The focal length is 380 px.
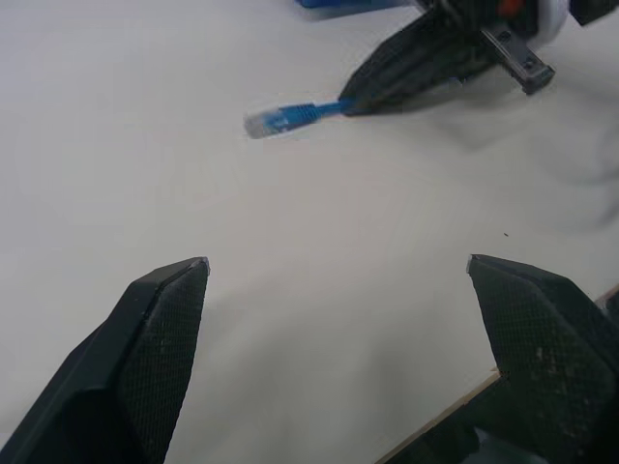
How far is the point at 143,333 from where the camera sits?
0.065 metres

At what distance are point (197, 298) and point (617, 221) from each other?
233mm

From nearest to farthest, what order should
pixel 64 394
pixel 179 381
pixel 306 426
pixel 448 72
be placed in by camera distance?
pixel 64 394, pixel 179 381, pixel 306 426, pixel 448 72

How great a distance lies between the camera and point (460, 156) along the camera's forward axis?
22.7 centimetres

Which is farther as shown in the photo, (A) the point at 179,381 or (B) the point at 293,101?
(B) the point at 293,101

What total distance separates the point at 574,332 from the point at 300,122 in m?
0.187

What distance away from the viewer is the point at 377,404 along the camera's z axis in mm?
138

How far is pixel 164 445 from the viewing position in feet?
0.236

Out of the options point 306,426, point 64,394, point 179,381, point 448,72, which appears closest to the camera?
point 64,394

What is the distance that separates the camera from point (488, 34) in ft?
0.619

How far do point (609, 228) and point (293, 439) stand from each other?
20.3 cm

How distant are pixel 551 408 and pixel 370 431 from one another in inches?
3.11

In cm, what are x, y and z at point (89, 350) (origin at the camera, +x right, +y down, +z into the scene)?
(-3.6, 1.9, 6.2)

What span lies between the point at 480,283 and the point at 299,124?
0.155 m

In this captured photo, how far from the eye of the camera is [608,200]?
221 mm

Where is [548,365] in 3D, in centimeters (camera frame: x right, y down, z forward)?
(4.3, 2.4, 6.8)

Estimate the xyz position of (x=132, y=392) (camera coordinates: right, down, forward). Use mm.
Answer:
(-28, 26, 61)

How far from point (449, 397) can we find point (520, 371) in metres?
0.075

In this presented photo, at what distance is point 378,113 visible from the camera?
239 millimetres

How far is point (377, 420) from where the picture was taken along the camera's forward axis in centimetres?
13.5

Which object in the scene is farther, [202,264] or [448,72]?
[448,72]

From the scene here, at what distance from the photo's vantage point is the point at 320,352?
14.1 cm

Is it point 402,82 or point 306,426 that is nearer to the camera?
point 306,426
